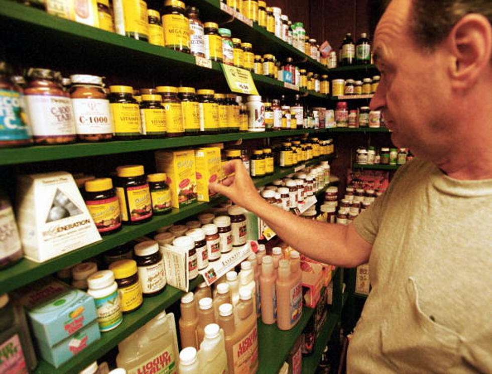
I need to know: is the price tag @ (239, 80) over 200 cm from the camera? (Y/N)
N
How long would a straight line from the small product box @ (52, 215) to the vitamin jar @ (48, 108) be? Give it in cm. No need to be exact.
18 cm
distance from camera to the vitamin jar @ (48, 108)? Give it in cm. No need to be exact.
50 cm
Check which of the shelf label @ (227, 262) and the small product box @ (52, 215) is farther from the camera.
the shelf label
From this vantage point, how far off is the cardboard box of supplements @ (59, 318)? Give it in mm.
537 mm
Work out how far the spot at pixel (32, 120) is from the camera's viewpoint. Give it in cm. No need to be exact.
49 cm
